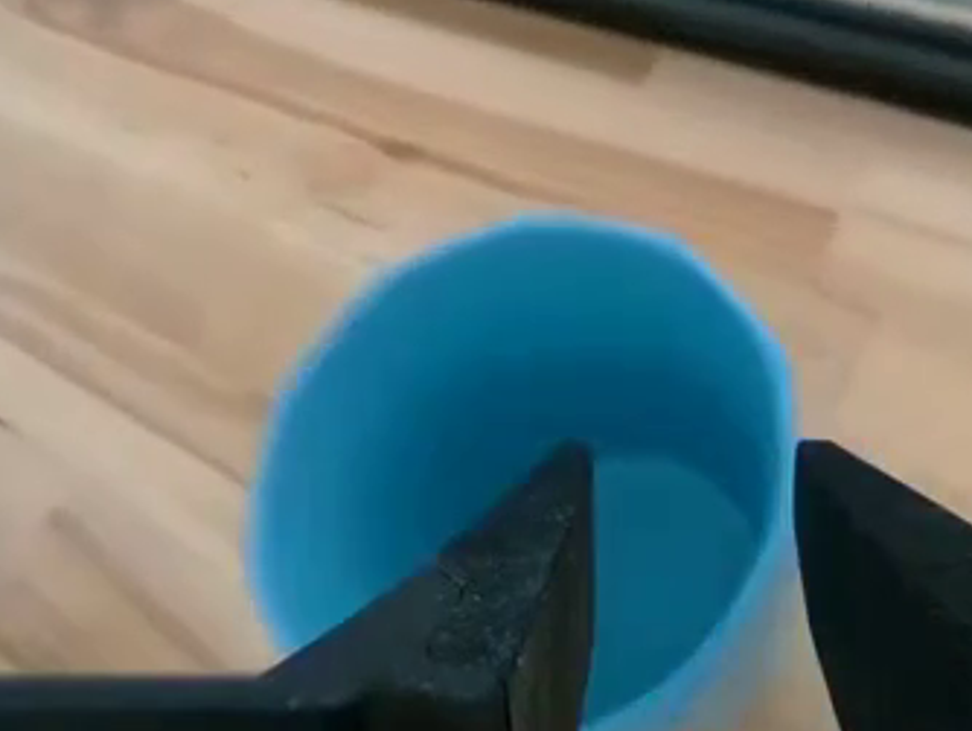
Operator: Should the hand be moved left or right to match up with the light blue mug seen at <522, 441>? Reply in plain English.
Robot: To grasp the light blue mug seen at <522, 441>, the jaws have to slide left.
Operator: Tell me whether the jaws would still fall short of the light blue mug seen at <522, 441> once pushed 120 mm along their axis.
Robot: No
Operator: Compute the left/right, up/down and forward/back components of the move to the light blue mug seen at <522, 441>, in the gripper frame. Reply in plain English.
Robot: In the gripper's own frame, the offset from the fingertips to the light blue mug seen at <522, 441> is 32 mm left, 45 mm down and 94 mm forward.
